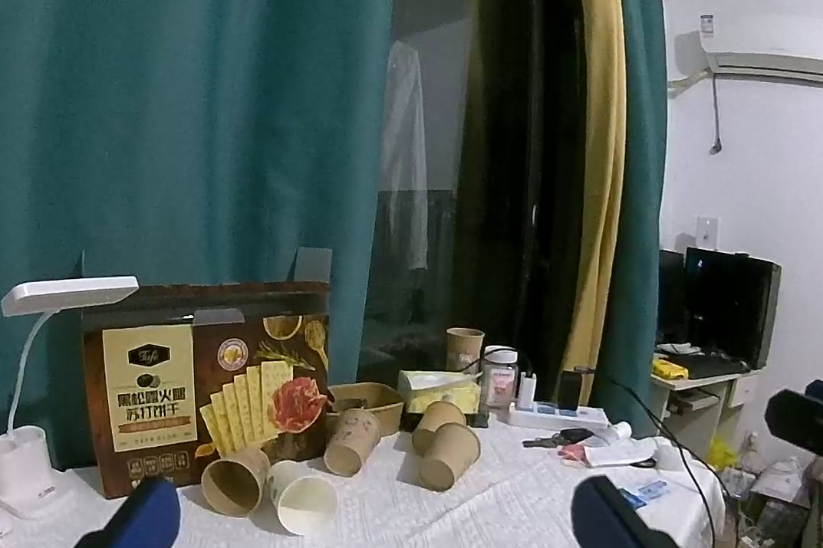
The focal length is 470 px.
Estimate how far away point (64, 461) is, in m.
0.577
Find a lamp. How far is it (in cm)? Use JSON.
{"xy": [27, 486], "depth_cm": 44.5}
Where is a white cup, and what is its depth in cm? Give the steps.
Location: (304, 500)
Edges: (274, 505), (332, 484)
Apparent span = √((332 − 274)² + (505 − 484)²) = 62 px
Physical span ≈ 6.8 cm
Distance = focal length × physical span ÷ apparent span = 470 × 6.8 ÷ 62 = 51.5 cm
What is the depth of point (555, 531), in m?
0.514
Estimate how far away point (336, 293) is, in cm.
74.9
